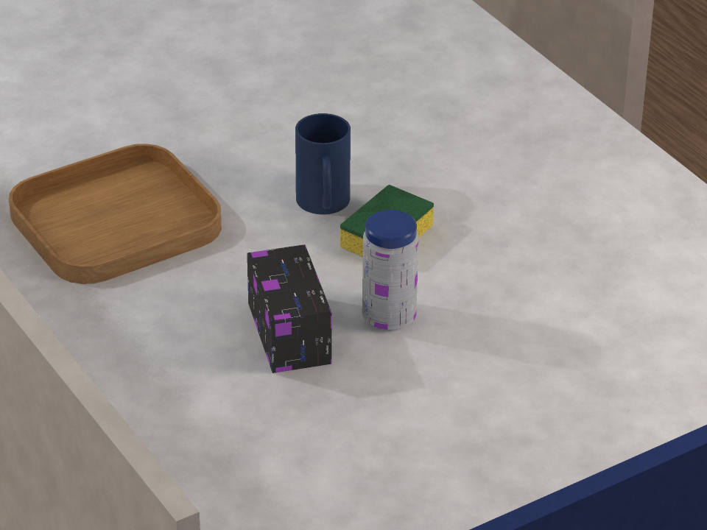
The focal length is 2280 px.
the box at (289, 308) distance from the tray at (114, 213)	1.2 feet
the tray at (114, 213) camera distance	9.4 feet
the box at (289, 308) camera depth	8.5 feet
